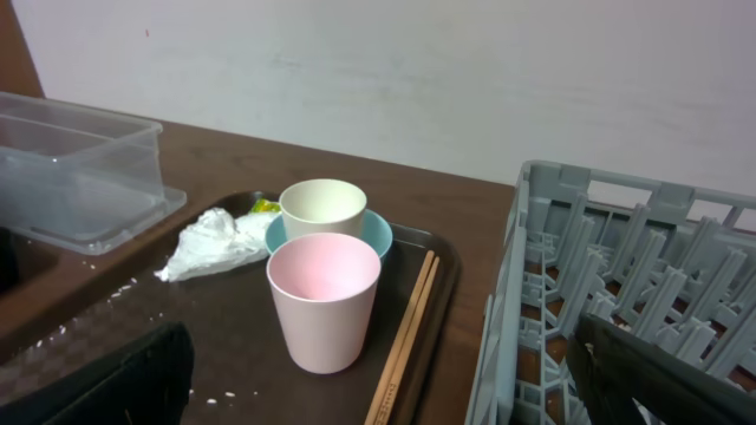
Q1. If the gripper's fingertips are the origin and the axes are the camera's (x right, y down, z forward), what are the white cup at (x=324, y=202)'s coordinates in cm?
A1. (-4.6, -4.3, 26.2)

